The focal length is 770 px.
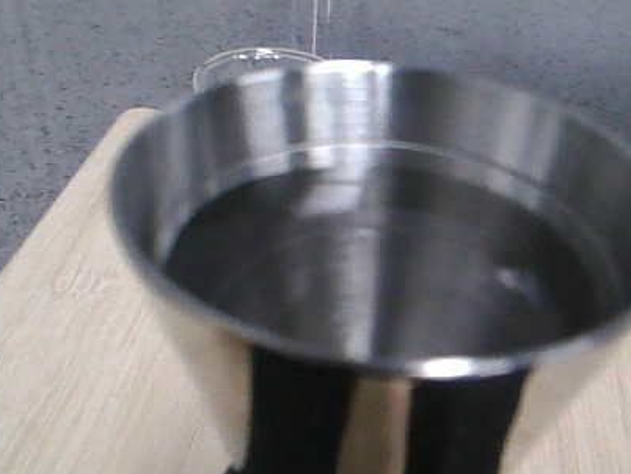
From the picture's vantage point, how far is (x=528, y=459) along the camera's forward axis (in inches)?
8.40

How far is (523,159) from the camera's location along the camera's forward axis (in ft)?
0.33

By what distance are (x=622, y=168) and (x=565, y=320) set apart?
2.0 cm

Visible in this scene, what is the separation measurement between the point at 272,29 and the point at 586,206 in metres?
0.39

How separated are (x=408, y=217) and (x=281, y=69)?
0.087 ft

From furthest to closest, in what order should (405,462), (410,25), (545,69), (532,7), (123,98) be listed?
1. (532,7)
2. (410,25)
3. (545,69)
4. (123,98)
5. (405,462)

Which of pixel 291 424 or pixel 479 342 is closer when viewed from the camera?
pixel 291 424

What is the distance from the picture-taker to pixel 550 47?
47.3 cm

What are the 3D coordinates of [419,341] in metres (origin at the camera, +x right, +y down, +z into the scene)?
(0.015, 0.015, 0.109)

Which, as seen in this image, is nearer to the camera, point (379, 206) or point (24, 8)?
point (379, 206)

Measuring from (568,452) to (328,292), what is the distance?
13.9cm

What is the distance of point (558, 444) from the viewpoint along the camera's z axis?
0.715 feet

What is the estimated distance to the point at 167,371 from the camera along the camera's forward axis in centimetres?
22.9

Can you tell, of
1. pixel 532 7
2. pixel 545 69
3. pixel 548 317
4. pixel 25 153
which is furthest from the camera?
pixel 532 7

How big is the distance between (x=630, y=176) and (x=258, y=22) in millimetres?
407

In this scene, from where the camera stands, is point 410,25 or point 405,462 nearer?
point 405,462

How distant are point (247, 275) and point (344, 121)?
0.03 m

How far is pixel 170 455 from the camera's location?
0.676 feet

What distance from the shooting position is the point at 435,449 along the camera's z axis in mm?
60

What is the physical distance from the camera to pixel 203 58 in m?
0.42

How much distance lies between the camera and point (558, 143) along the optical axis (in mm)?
97

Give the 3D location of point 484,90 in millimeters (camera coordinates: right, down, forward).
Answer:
(22, -19, 102)

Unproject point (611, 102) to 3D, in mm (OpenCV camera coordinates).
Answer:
(162, -73, 420)
